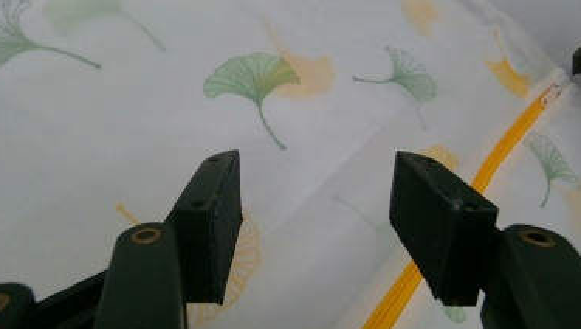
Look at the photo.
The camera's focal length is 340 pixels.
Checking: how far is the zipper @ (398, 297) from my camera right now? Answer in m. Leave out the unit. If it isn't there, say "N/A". 0.165
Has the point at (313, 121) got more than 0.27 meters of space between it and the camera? no
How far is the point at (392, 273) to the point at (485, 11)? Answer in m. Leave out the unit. 0.260
